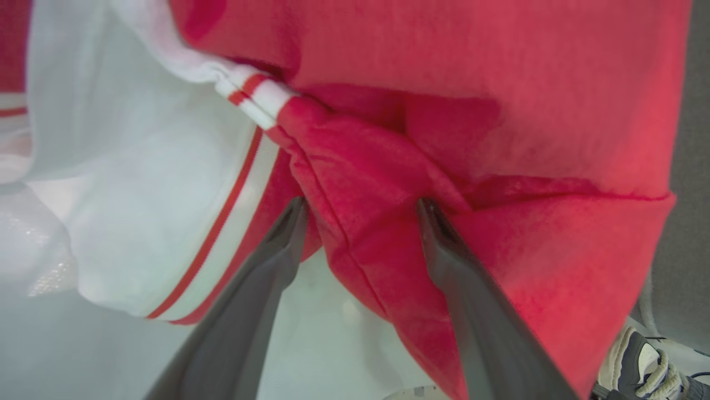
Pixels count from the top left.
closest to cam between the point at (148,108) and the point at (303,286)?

The point at (148,108)

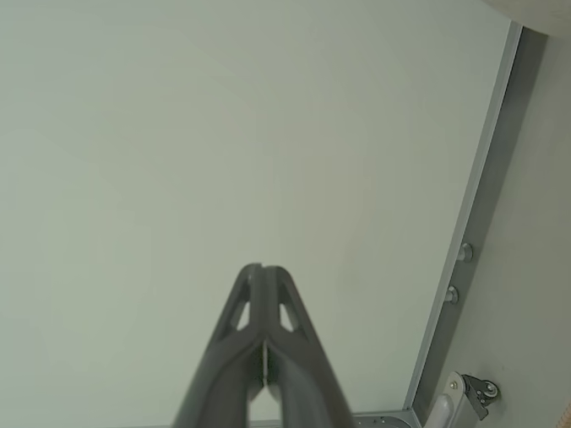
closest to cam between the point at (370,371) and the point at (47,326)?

The point at (47,326)

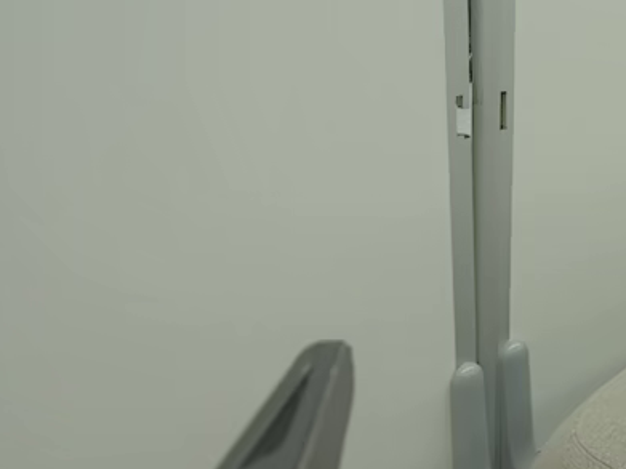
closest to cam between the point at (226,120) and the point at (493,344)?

The point at (226,120)

